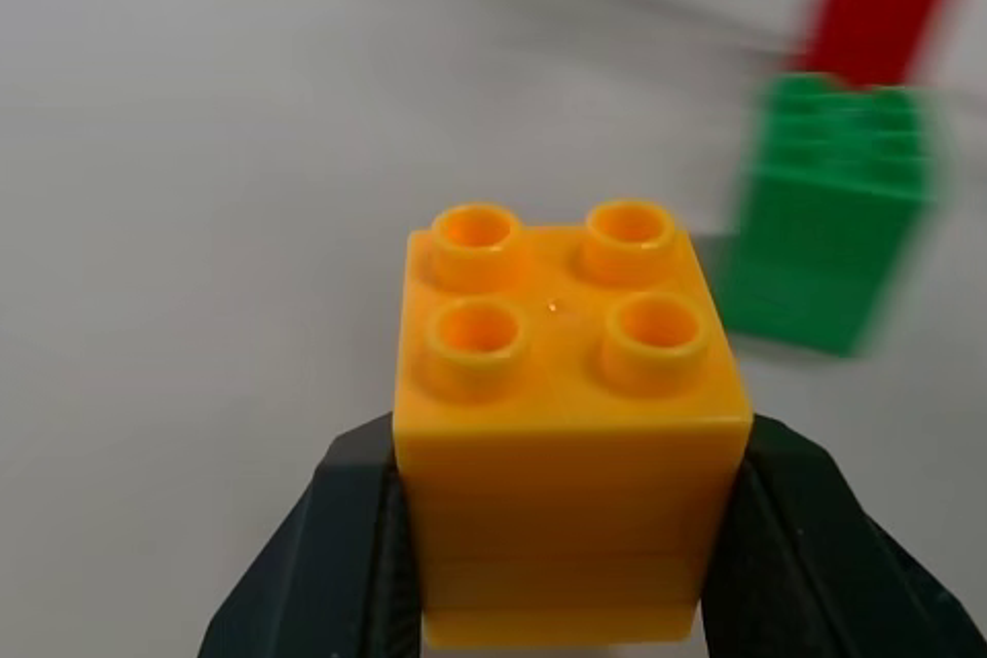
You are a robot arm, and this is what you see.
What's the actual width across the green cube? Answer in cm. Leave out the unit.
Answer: 2.9
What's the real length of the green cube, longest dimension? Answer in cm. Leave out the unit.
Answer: 4.7
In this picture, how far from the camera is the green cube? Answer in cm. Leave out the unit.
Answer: 13.5
